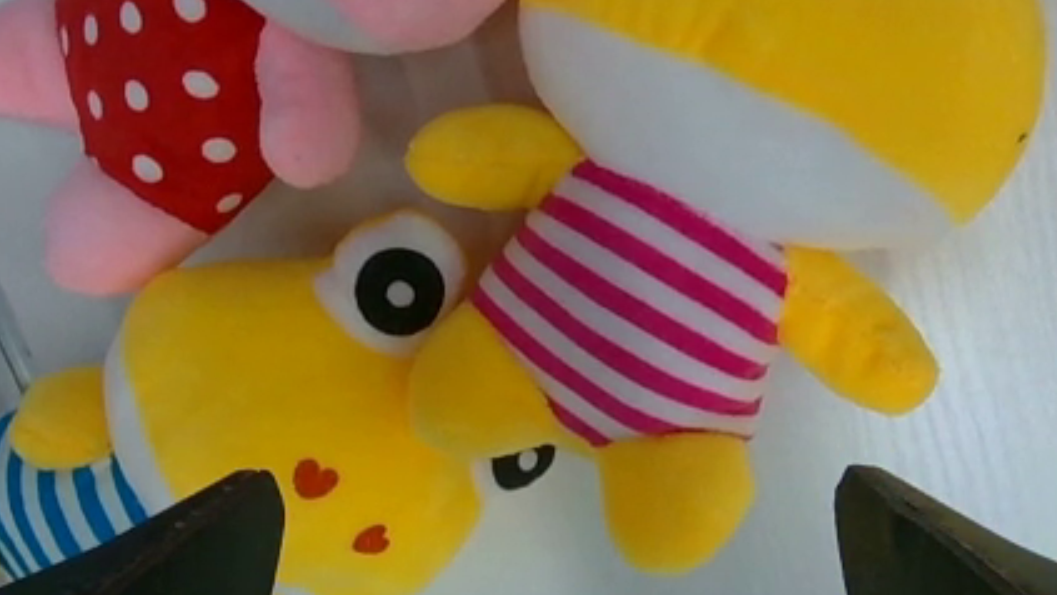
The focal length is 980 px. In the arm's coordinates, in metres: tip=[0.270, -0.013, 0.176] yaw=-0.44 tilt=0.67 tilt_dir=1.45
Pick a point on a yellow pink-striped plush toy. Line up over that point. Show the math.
Yellow pink-striped plush toy: pixel (735, 18)
Going straight down, the gripper lands at: (650, 361)
Gap right in the picture: about 0.020 m
Gap up in the picture: about 0.076 m
Picture right, in the arm's axes = (cos(yaw), sin(yaw)) = (cos(-0.44), sin(-0.44)) = (0.905, -0.426)
Picture up, in the arm's axes = (-sin(yaw), cos(yaw)) = (0.426, 0.905)
Move = gap right * picture right + gap up * picture up = 0.020 * (0.905, -0.426) + 0.076 * (0.426, 0.905) = (0.050, 0.060) m
Goal = tip + move = (0.270, -0.013) + (0.050, 0.060) = (0.320, 0.047) m
Distance to move = sqrt(0.050^2 + 0.060^2) = 0.078 m
Already lined up (within 0.02 m)? 0.078 >= 0.02, so no
